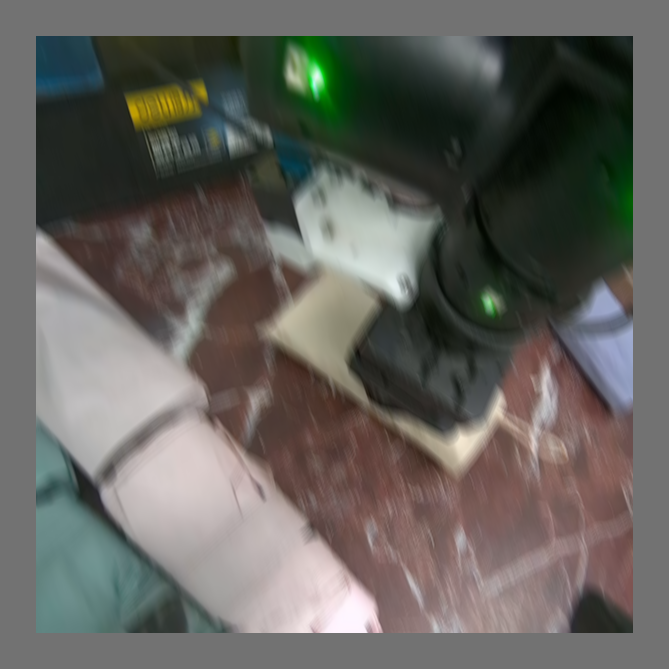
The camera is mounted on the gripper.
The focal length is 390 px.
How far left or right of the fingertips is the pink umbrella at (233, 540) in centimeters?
left: 7.6 centimetres
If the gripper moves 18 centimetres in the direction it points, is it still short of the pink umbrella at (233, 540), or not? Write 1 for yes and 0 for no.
0
